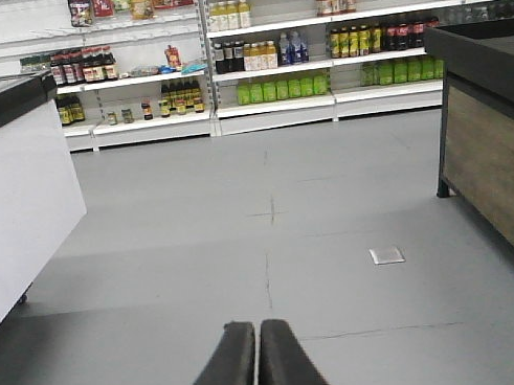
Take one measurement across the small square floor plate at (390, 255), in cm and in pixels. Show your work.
True size ~ 11.6 cm
Endpoints: (372, 257), (402, 254)
Size in pixels = sqrt((402 - 372)**2 + (257 - 254)**2) = 30 px
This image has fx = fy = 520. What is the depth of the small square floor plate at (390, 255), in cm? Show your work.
Distance = focal length * true size / size in pixels = 520 * 11.6 / 30 = 201.1 cm
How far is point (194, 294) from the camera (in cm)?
194.4
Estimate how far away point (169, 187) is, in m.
3.044
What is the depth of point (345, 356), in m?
1.531
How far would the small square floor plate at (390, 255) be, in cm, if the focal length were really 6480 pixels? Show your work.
Distance = focal length * true size / size in pixels = 6480 * 11.6 / 30 = 2505.6 cm
